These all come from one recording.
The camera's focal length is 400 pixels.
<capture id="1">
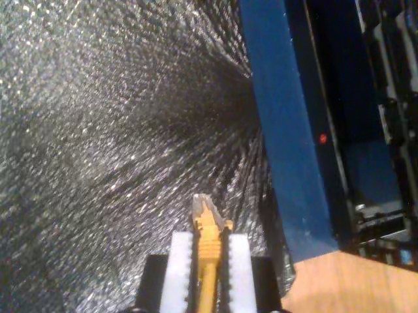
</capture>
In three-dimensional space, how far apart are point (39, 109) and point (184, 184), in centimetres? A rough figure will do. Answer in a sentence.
The vector from point (39, 109) to point (184, 184) has a length of 16 cm.

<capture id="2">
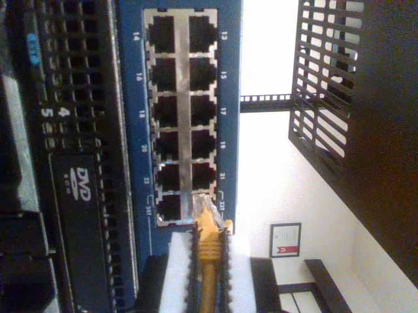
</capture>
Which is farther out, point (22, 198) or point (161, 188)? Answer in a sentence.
Given point (22, 198) and point (161, 188), the farther one from the lens is point (161, 188).

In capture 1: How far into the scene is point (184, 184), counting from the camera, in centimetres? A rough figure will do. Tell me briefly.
The image puts point (184, 184) at a depth of 42 cm.

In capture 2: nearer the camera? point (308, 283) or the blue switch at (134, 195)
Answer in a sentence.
Between point (308, 283) and the blue switch at (134, 195), the lens is nearest to the blue switch at (134, 195).

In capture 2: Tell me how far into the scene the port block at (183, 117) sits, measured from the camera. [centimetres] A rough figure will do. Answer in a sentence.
The distance between the lens and the port block at (183, 117) is 15 cm.

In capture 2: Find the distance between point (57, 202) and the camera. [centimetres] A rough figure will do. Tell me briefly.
The z-distance from the camera to point (57, 202) is 15 cm.

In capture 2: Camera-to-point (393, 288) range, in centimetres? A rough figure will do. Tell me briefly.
The z-distance from the camera to point (393, 288) is 352 cm.

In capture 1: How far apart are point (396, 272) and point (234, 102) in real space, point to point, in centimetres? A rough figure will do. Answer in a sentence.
In the real scene, point (396, 272) and point (234, 102) are separated by 31 cm, point to point.

